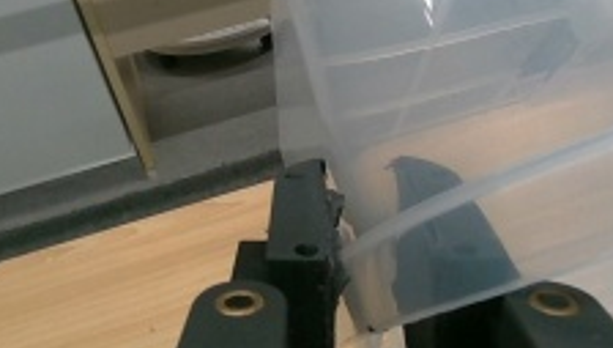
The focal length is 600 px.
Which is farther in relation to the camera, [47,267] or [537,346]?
[47,267]

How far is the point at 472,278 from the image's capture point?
0.261ft

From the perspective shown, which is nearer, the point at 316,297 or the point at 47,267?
the point at 316,297

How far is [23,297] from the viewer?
423 millimetres

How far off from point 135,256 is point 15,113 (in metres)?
1.058

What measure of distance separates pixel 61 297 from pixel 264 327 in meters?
0.394

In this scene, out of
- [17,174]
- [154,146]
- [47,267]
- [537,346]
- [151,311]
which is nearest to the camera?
[537,346]

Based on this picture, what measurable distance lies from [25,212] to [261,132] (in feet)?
2.056

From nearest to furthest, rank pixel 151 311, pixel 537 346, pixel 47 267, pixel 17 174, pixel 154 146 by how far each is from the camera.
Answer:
pixel 537 346, pixel 151 311, pixel 47 267, pixel 17 174, pixel 154 146

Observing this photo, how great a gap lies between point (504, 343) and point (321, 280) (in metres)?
0.025

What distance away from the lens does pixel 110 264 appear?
0.436 metres

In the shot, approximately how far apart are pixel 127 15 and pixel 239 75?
58.8 cm

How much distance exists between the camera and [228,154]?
5.098ft

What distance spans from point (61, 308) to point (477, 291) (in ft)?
1.282

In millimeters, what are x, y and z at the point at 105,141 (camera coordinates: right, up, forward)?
(-490, 80, 1441)

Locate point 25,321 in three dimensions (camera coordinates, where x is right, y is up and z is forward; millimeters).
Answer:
(-193, -102, 404)

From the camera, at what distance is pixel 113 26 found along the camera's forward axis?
1320mm

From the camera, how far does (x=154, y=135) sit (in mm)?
1672

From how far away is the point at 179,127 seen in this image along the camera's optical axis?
1.687 meters

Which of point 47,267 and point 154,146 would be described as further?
point 154,146

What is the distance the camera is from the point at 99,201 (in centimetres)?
147.3

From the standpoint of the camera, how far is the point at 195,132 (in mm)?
1651

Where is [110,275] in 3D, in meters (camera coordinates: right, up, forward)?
(-0.142, -0.073, 0.428)
